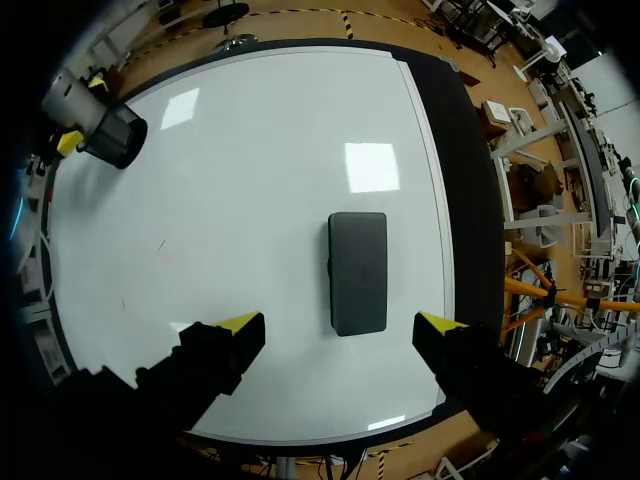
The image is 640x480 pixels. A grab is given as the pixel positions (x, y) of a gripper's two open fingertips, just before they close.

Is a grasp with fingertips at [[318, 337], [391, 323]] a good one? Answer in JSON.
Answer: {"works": false, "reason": "off_balance"}

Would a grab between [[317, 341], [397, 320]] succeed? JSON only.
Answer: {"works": false, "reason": "slips"}

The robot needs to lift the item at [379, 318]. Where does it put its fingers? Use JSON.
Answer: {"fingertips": [[308, 259], [392, 281]]}

